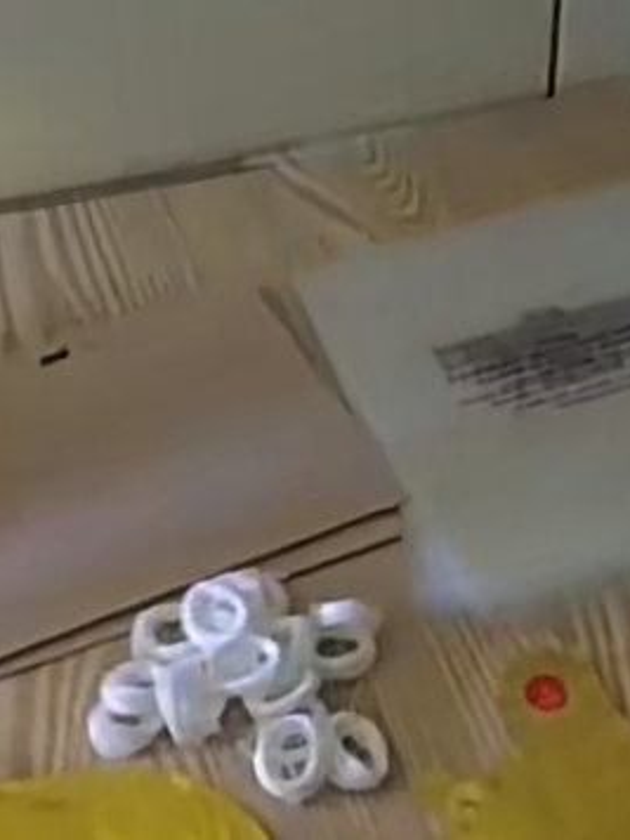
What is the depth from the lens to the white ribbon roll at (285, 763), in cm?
48.9
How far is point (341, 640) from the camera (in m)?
0.515
